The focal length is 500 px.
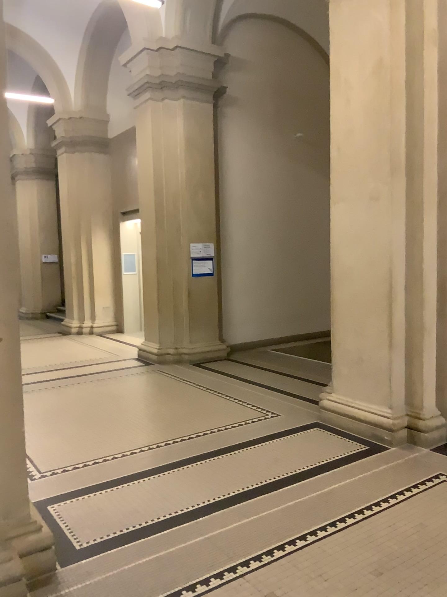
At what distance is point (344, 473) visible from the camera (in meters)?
3.51

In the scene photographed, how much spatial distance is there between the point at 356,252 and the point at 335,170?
77 centimetres

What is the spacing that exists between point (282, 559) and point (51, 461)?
6.73 feet

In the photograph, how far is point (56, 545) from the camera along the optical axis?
2705 millimetres

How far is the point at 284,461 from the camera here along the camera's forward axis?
3742 mm

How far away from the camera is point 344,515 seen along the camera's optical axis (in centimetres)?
293

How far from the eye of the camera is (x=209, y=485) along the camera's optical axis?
3375 millimetres

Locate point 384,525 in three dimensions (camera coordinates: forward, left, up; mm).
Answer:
(2832, -921, -1325)

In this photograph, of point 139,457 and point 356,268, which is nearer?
point 139,457

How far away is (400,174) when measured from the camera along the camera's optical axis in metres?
4.05

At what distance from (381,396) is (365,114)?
7.83ft

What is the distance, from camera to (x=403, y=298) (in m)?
4.14

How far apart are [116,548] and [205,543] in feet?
1.56

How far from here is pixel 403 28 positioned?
3.96 metres

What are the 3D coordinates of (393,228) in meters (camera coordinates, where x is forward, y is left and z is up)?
(4.11, -1.41, 0.52)

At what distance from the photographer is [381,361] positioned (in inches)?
166

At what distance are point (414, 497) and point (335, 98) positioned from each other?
328cm

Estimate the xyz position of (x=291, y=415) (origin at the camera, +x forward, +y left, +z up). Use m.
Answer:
(4.77, -0.66, -1.18)

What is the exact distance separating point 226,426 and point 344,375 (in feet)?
3.87
